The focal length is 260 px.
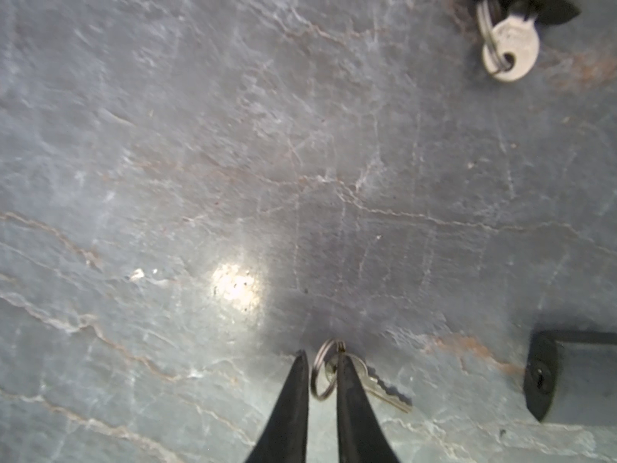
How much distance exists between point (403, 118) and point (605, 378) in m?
0.111

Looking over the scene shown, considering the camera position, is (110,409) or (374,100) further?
(110,409)

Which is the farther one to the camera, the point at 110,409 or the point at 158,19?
the point at 110,409

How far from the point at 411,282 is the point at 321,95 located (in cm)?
7.2

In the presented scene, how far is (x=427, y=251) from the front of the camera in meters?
0.095

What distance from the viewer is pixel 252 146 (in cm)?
9.2

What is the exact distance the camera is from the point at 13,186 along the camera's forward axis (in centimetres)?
10.2

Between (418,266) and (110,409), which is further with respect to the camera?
(110,409)

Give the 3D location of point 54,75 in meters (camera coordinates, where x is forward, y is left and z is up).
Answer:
(0.093, 0.087, 0.050)

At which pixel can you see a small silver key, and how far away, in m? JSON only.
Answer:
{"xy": [386, 394], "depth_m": 0.107}

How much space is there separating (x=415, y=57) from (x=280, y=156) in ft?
0.178

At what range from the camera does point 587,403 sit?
0.089 meters

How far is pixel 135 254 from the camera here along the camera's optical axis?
0.103 meters

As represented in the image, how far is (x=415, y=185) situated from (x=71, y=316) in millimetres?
142

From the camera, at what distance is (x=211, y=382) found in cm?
11.2

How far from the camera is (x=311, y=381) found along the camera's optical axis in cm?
10.7

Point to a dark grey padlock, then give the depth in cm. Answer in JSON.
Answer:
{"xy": [580, 377], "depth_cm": 8.7}

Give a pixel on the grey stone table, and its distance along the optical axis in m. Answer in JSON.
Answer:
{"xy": [147, 180], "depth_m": 0.097}

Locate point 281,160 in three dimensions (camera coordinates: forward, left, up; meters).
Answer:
(0.092, 0.009, 0.024)

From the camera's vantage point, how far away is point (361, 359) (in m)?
0.105
